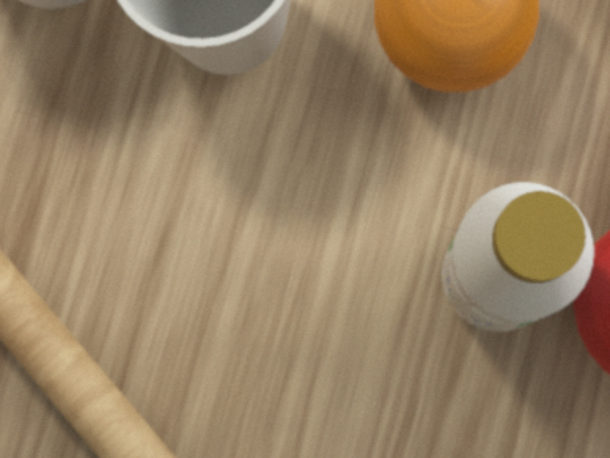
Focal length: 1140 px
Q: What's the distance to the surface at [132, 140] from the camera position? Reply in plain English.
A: The picture puts the surface at [132, 140] at a depth of 20.8 inches.
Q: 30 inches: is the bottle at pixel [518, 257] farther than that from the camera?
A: no
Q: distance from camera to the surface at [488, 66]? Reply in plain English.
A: Relative to the camera, the surface at [488, 66] sits at a depth of 18.7 inches.
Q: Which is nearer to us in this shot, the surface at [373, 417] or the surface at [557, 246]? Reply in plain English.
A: Of the surface at [373, 417] and the surface at [557, 246], the one in front from the camera's view is the surface at [557, 246].
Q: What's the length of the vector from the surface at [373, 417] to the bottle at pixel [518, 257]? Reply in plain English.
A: Going straight from the surface at [373, 417] to the bottle at pixel [518, 257] covers 6.1 inches.
